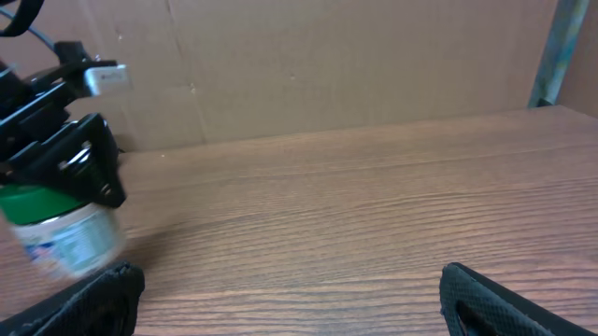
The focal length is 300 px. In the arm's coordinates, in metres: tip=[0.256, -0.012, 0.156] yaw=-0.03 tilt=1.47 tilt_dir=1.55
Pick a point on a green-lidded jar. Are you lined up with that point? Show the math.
Green-lidded jar: pixel (65, 228)
Where the gripper would land, going straight down: below the picture
Gap right in the picture ~ -0.187 m
Gap up in the picture ~ 0.113 m
Picture right, in the arm's axes = (cos(yaw), sin(yaw)) = (cos(-0.03), sin(-0.03)) = (1.000, -0.030)
Picture up, in the arm's axes = (-sin(yaw), cos(yaw)) = (0.030, 1.000)
Move = gap right * picture right + gap up * picture up = -0.187 * (1.000, -0.030) + 0.113 * (0.030, 1.000) = (-0.184, 0.119) m
Target = tip + move = (0.256, -0.012) + (-0.184, 0.119) = (0.072, 0.107) m
Distance to move = sqrt((-0.184)**2 + 0.119**2) = 0.219 m
Lined up (within 0.02 m)? 0.219 >= 0.02, so no
